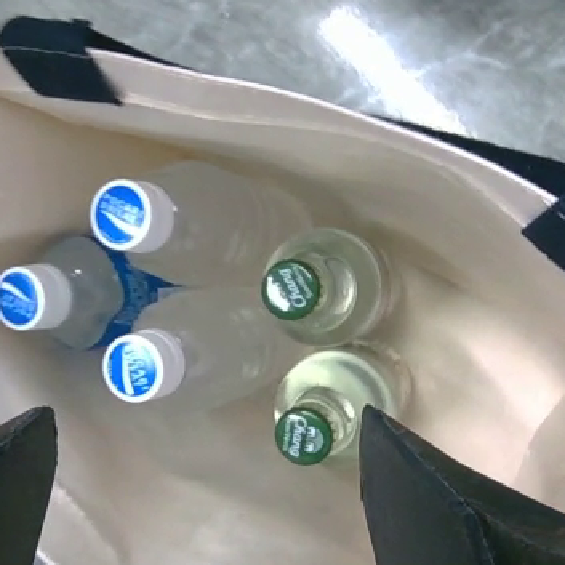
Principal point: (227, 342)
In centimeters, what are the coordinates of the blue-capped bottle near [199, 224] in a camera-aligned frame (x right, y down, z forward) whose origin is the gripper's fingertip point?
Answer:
(-0.8, -7.4, 15.1)
